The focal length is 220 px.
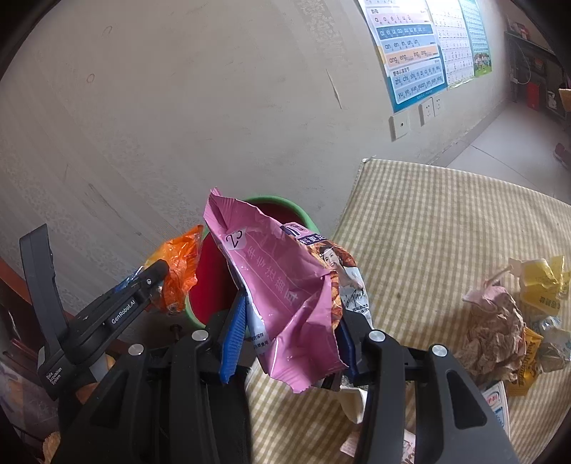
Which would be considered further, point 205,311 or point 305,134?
point 305,134

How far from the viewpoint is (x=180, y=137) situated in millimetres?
377

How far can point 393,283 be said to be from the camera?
227mm

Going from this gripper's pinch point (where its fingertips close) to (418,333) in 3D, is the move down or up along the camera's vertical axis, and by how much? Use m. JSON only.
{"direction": "down", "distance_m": 0.060}

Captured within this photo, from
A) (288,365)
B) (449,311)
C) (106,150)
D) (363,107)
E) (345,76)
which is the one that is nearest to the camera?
(288,365)

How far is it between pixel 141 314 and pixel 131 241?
320 mm

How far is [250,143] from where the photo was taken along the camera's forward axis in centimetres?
45.1

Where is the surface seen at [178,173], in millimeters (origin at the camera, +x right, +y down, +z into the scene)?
(-233, -147, 420)

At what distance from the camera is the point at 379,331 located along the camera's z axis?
0.257 ft

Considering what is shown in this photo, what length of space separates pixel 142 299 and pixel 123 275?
1.660ft

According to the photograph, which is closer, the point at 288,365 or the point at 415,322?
the point at 288,365

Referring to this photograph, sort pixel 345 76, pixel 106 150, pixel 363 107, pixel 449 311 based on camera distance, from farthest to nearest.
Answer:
1. pixel 363 107
2. pixel 345 76
3. pixel 106 150
4. pixel 449 311

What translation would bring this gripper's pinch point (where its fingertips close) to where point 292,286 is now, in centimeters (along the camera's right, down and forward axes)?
(0.2, -1.3, -2.0)

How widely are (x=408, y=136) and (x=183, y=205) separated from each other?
744mm

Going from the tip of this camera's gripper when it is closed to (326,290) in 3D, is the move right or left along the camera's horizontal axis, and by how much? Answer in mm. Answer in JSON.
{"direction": "right", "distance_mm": 18}

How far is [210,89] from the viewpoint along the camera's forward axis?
1.116 feet

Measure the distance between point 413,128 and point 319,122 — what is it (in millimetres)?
405

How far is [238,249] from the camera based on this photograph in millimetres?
124

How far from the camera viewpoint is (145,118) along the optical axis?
317 millimetres

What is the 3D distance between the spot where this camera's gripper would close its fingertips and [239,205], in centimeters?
6.7

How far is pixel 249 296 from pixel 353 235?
21.6 cm

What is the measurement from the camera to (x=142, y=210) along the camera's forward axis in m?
0.428

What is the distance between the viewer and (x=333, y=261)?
0.132 m

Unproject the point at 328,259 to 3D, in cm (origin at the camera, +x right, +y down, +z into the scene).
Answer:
(2.6, 1.1, 13.1)

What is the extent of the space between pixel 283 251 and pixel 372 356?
0.069 metres

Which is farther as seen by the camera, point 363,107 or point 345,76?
point 363,107

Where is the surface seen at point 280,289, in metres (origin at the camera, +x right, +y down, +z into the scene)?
(-0.003, 0.024, 0.110)
